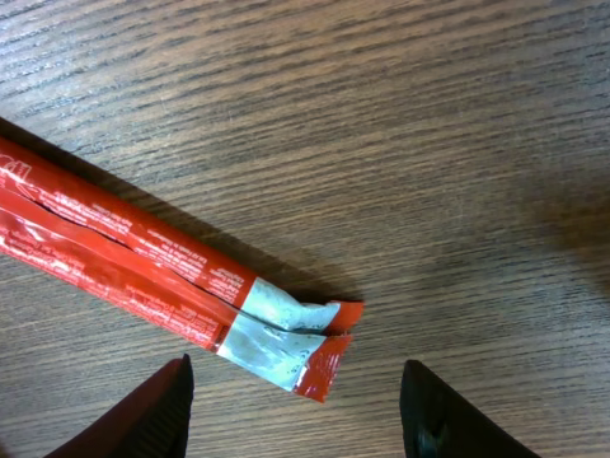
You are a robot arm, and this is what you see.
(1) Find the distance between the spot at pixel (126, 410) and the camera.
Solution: That's 2.7 inches.
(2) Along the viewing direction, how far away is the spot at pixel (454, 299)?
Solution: The camera is 4.5 inches from the spot at pixel (454, 299).
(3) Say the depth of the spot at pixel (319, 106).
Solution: 3.9 inches from the camera.
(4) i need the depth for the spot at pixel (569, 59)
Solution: Looks like 3.6 inches.
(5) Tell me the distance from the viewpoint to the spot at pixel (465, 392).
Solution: Roughly 4.9 inches from the viewpoint.
